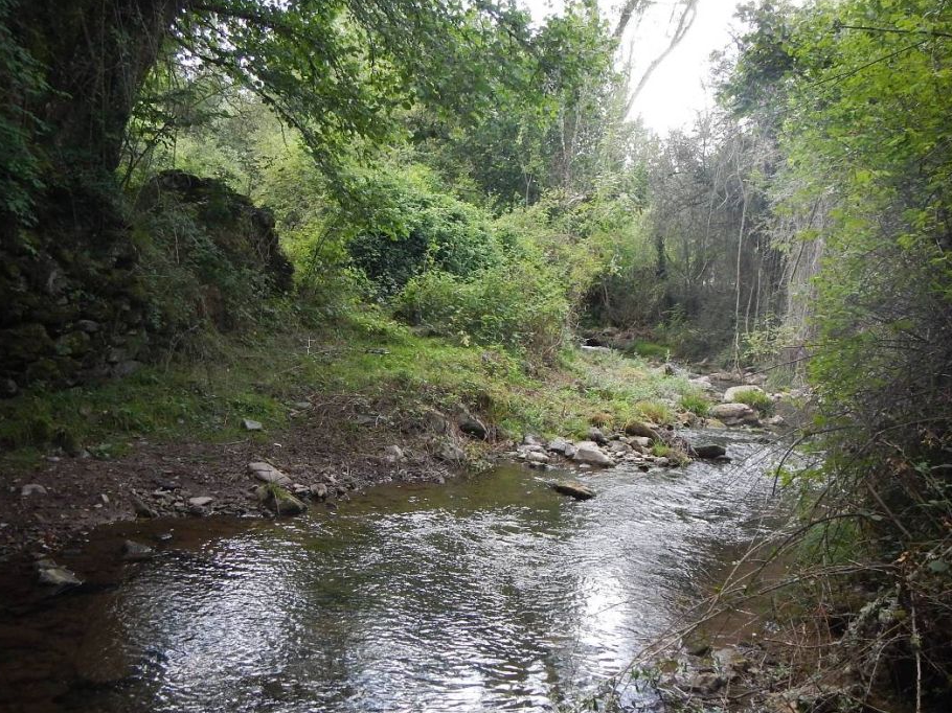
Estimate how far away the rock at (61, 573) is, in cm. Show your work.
Endpoints: (36, 567), (82, 583)
Physical size ≈ 36.3 cm
Size in pixels = √((82 − 36)² + (583 − 567)²) = 49 px
Focal length ≈ 640 px
Distance from the camera = focal length × physical size / size in pixels = 640 × 36.3 / 49 = 474.1 cm
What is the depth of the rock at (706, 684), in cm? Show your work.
Endpoints: (689, 682), (724, 682)
Physical size ≈ 23.3 cm
Size in pixels = 724 − 689 = 35 px
Distance from the camera = focal length × physical size / size in pixels = 640 × 23.3 / 35 = 426.1 cm
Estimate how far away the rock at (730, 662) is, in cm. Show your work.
Endpoints: (714, 667), (745, 656)
Physical size ≈ 23.3 cm
Size in pixels = √((745 − 714)² + (667 − 656)²) = 33 px
Distance from the camera = focal length × physical size / size in pixels = 640 × 23.3 / 33 = 451.9 cm
